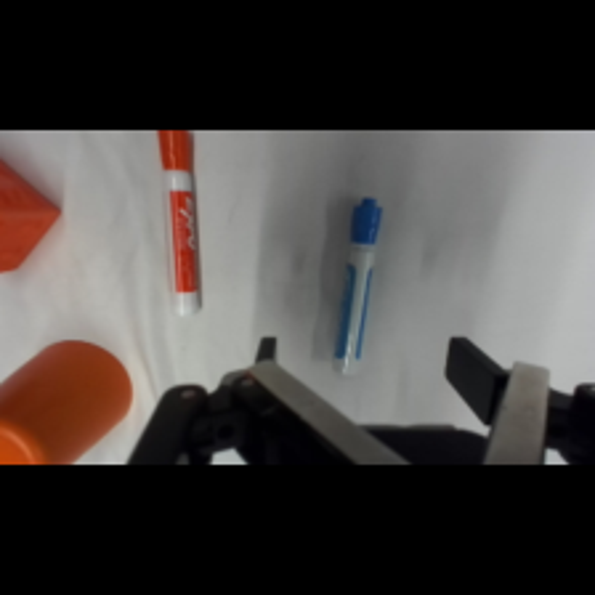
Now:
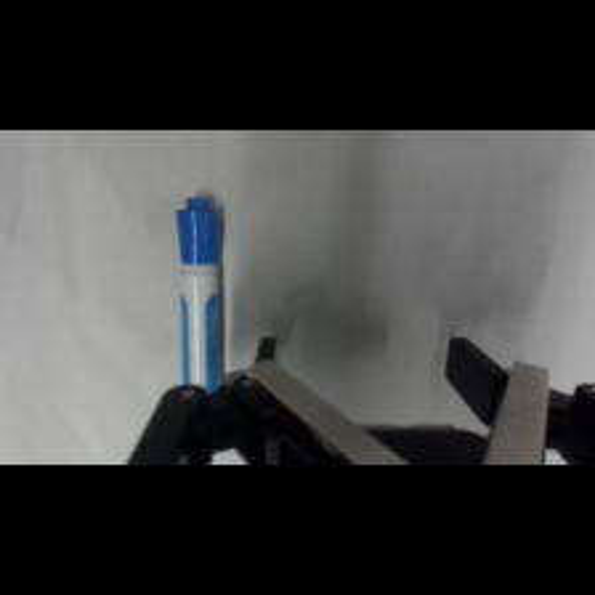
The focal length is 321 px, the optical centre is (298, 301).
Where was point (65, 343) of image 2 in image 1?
[254, 298]
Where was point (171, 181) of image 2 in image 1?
[346, 187]
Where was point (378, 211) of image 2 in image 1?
[484, 214]
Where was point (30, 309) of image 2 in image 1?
[235, 272]
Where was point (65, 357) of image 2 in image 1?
[252, 308]
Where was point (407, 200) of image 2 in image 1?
[505, 208]
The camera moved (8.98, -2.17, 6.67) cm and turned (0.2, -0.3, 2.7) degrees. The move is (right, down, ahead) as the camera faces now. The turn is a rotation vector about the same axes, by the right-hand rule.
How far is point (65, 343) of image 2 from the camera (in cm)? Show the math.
Same point in image 1: (254, 298)
Lens distortion: small
Without the rotation = (254, 298) rotated by (-0.2, 0.3, -2.7) degrees = (256, 301)
Shift in x = 256 - 65 = 191 px
Pixels from centre = 256 - 298 = -42 px
Depth = (focal length × move right - pixels from centre × move ahead) / shift = (321 × 8.98 - (-42) × 6.67) / 191 = (2882.58 - (-280.14)) / 191 = 3162.72 / 191 = 16.6 cm
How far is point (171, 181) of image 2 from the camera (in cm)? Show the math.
Same point in image 1: (346, 187)
Lens distortion: small
Without the rotation = (346, 187) rotated by (-0.2, 0.3, -2.7) degrees = (342, 186)
Shift in x = 342 - 171 = 171 px
Pixels from centre = 342 - 298 = 44 px
Depth = (focal length × move right - pixels from centre × move ahead) / shift = (321 × 8.98 - 44 × 6.67) / 171 = (2882.58 - 293.48) / 171 = 2589.1 / 171 = 15.1 cm
